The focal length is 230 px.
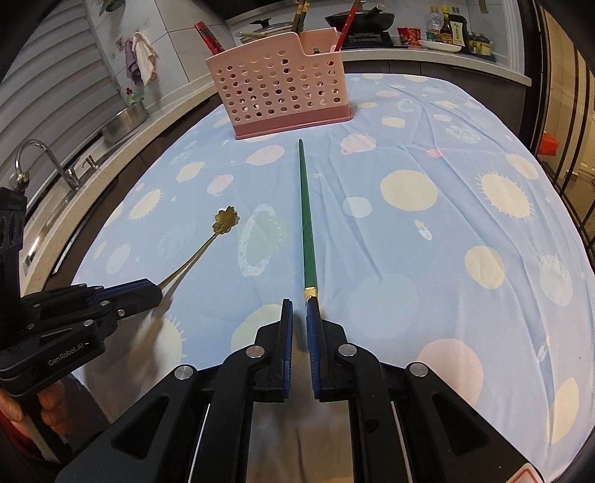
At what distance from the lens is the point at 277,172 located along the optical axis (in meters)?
0.233

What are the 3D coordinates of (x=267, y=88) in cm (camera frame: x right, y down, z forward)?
(-4.3, -21.8, 25.4)

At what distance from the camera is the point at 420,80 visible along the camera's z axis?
37.9 cm

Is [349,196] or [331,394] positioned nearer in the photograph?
[331,394]

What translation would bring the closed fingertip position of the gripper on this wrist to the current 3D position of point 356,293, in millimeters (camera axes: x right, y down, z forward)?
(33, -10, 4)

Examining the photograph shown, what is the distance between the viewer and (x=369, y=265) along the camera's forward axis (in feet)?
0.471

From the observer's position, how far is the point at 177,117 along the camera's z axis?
22.79 inches

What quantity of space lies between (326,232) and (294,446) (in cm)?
14.1

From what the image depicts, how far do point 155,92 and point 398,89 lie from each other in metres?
1.085

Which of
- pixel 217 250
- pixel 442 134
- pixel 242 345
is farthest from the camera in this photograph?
pixel 442 134

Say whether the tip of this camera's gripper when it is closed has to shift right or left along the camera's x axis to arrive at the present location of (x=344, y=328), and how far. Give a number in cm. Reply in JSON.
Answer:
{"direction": "right", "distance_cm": 2.5}

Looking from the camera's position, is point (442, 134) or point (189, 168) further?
point (189, 168)

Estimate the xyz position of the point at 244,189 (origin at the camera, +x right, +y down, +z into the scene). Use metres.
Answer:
(-0.056, -0.063, 0.229)

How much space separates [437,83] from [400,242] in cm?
52.1

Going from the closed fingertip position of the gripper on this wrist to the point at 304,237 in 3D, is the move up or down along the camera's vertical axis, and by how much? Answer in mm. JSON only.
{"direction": "up", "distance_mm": 45}

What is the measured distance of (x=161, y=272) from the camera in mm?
186

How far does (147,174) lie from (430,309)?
18.87 inches

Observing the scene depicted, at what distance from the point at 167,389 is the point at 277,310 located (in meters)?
0.090

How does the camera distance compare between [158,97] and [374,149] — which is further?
[158,97]

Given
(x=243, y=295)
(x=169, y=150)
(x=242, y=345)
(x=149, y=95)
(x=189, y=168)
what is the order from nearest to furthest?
(x=242, y=345) < (x=243, y=295) < (x=189, y=168) < (x=169, y=150) < (x=149, y=95)

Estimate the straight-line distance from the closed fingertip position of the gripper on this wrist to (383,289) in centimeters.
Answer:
5.1

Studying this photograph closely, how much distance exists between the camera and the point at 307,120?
0.957ft

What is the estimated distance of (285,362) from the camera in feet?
0.252

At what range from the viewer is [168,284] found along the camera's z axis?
0.571 feet

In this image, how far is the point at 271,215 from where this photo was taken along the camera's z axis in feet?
0.634

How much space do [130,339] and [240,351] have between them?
0.479ft

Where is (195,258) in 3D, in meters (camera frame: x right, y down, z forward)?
(-0.090, 0.008, 0.185)
